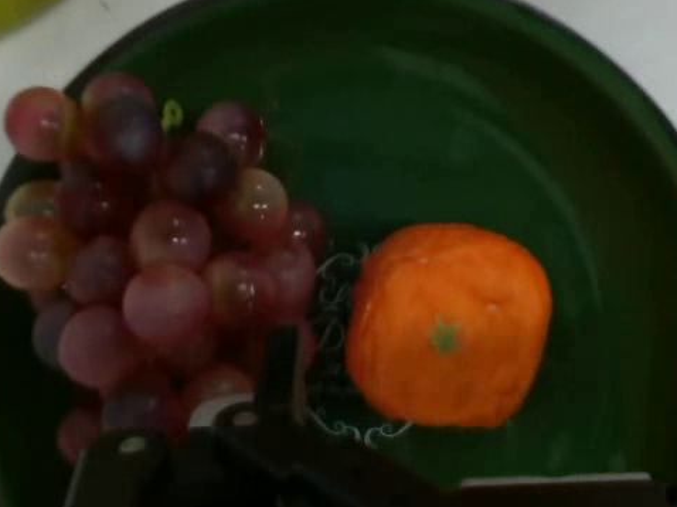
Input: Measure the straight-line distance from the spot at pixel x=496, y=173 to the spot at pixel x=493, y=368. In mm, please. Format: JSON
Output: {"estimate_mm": 62}
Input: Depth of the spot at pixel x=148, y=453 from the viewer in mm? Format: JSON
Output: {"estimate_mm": 125}
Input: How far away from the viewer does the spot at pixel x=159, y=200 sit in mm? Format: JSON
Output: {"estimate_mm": 246}
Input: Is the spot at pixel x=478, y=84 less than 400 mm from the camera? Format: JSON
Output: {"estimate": true}
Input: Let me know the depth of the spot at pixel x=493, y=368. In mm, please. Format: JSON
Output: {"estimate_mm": 239}
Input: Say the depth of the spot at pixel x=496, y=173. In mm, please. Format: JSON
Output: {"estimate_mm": 262}
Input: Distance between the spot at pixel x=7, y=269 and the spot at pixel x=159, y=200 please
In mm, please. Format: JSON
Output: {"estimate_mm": 47}
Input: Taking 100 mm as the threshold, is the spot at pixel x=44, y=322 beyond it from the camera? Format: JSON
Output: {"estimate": true}
